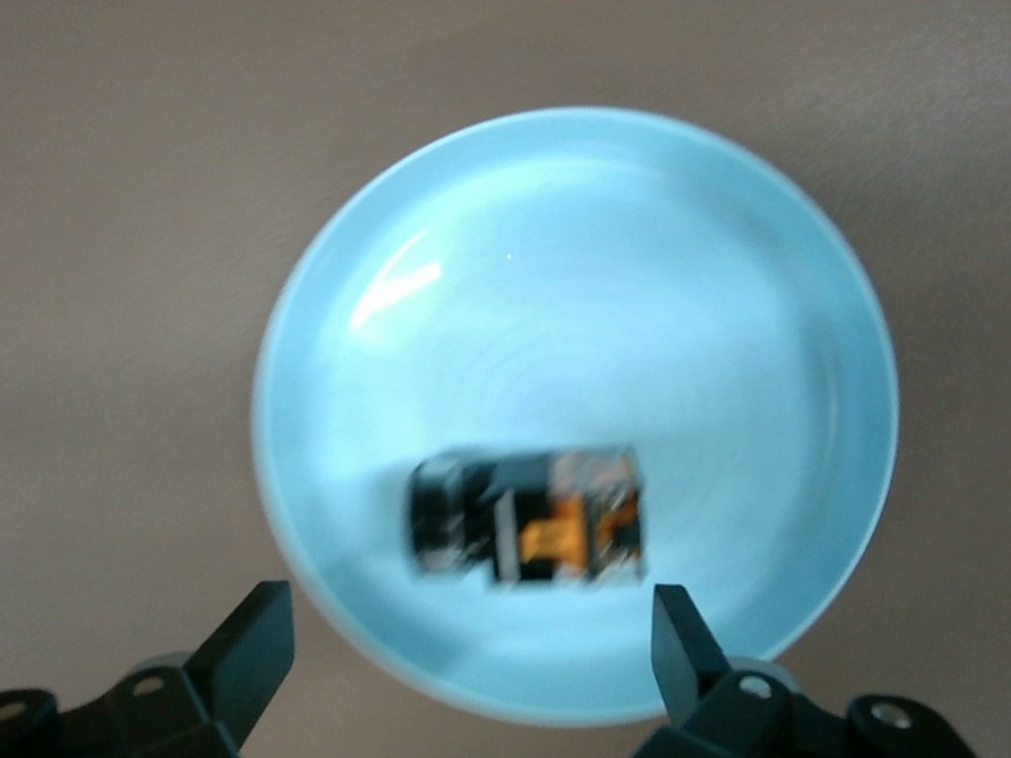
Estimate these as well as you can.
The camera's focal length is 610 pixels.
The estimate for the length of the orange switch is 66 millimeters.
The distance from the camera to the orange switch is 167 millimeters.
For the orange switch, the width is 39 millimeters.
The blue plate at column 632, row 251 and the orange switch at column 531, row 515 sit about 82 millimeters from each other.
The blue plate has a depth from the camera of 181 millimeters.
